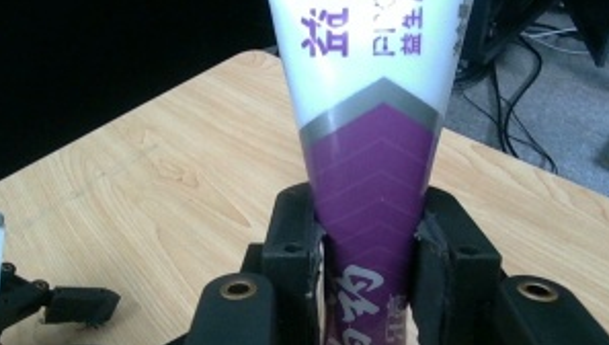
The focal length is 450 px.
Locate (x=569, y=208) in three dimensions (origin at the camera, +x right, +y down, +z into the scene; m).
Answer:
(0.198, 0.027, 0.326)

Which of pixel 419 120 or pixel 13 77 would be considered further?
pixel 13 77

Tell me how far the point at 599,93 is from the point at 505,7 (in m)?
0.461

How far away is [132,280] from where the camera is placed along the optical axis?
0.330 metres

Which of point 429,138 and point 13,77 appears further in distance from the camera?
point 13,77

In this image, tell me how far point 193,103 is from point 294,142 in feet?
0.469

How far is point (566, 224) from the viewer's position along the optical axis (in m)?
0.316

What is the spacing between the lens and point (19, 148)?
0.890 metres

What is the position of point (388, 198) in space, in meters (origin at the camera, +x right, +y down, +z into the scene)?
(0.015, 0.005, 0.081)

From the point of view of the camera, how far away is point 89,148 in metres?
0.462

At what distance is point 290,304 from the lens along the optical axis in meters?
0.074

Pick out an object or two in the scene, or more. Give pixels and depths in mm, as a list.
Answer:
- tube (366, 140): 78 mm

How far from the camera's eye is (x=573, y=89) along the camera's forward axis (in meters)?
1.427

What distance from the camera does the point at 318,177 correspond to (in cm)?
8.4

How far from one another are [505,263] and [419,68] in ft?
0.871

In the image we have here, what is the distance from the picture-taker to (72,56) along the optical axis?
0.916 m

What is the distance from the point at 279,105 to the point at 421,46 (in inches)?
16.12
